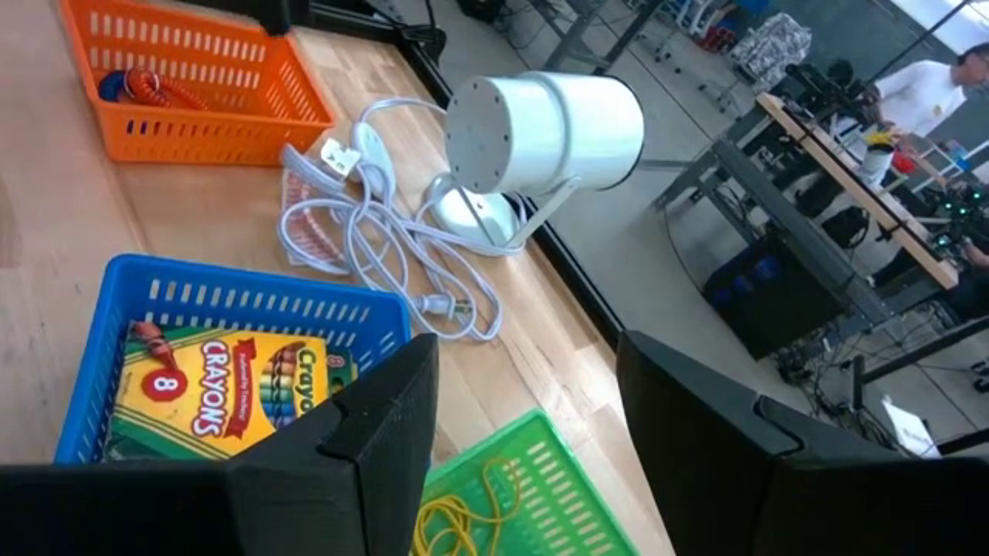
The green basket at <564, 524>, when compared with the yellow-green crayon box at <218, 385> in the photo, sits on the right.
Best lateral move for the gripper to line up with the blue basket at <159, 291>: left.
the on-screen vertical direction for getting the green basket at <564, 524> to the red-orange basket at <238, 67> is up
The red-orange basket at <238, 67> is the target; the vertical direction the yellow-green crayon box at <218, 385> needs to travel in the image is up.
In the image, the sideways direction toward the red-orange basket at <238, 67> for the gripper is left.
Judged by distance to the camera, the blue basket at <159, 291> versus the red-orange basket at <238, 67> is closer.
